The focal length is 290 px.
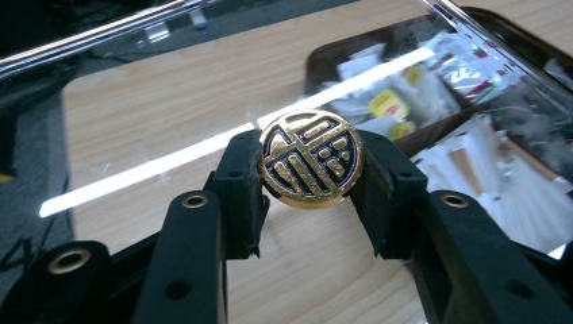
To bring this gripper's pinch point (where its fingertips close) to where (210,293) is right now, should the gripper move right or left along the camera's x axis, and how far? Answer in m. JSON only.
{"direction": "left", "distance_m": 0.017}

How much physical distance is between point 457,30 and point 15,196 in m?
1.367

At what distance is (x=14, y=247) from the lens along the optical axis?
3.033 feet

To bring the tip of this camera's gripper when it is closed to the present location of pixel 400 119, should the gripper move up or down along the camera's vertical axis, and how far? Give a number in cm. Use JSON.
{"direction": "up", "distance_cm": 3.5}

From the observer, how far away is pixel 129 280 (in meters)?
0.066

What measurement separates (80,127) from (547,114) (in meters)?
0.464

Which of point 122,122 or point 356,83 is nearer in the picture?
point 356,83

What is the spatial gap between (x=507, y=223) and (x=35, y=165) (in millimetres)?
1412

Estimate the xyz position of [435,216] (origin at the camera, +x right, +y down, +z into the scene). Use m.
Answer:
(0.035, 0.013, 0.069)

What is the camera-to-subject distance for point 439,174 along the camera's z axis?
0.788ft

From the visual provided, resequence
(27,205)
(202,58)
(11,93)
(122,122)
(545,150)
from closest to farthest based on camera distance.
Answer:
1. (545,150)
2. (122,122)
3. (202,58)
4. (27,205)
5. (11,93)

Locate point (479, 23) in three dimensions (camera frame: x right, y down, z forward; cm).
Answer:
(22.6, -16.3, 34.1)

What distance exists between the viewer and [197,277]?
52 mm

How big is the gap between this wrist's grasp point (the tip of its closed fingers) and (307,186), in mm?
18

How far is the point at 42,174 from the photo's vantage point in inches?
42.13

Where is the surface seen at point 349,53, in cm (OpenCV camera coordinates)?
(6.8, -11.8, 31.8)

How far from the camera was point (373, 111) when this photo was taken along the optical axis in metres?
0.274

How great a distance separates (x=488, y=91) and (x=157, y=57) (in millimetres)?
390

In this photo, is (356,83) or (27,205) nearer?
(356,83)

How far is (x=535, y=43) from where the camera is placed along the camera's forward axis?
31.1 cm

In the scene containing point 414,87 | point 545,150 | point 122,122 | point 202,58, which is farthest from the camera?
point 202,58

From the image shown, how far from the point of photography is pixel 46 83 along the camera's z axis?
4.394 feet

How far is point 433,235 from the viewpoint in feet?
0.226

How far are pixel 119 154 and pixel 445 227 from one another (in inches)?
12.33

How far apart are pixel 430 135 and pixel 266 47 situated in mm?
249

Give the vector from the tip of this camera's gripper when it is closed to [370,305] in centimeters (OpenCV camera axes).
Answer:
(5.9, 11.3, 11.2)

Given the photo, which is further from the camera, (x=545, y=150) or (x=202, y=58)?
(x=202, y=58)
